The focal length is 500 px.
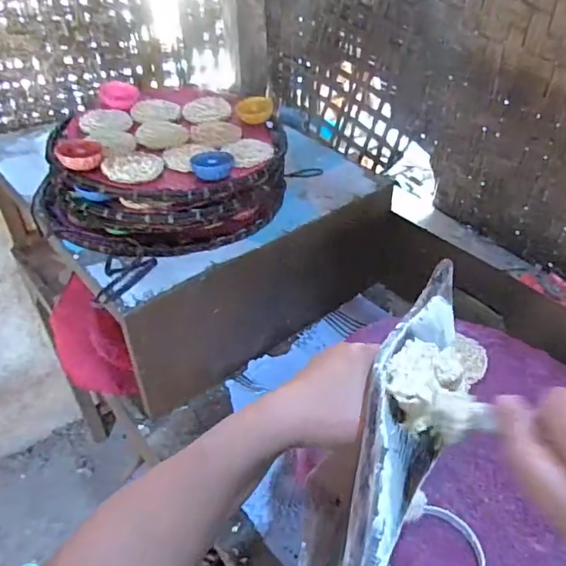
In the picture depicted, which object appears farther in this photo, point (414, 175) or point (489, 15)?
point (414, 175)

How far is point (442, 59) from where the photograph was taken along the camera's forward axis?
0.937m

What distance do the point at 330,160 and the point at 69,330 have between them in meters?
0.590

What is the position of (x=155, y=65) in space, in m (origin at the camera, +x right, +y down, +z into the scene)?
(-0.332, -0.581, 1.354)

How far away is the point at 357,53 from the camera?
112.3 centimetres

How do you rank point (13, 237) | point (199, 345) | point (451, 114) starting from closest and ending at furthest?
point (199, 345)
point (451, 114)
point (13, 237)

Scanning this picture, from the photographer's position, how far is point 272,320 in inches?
34.38

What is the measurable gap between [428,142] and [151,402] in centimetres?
75.6

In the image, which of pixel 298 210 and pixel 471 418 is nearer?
pixel 471 418

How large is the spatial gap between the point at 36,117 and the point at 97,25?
26.8cm

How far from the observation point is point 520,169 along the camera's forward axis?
89.7cm

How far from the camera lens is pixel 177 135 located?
0.807 meters

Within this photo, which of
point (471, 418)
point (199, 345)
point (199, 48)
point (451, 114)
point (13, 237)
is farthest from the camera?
point (199, 48)

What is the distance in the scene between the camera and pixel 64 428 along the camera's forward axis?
64.60 inches

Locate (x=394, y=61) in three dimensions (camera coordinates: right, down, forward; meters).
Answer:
(0.240, -0.471, 1.033)

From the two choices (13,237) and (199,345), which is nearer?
(199,345)

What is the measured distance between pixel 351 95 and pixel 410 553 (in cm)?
97.4

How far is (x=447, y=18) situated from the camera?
89.9 centimetres

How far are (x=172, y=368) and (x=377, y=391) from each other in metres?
0.531

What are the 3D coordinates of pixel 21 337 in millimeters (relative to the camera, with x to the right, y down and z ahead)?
(-686, 141, 1404)

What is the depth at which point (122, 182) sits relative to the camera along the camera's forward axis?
0.695 meters

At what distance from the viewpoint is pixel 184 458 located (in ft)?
1.110

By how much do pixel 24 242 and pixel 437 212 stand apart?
0.923 meters
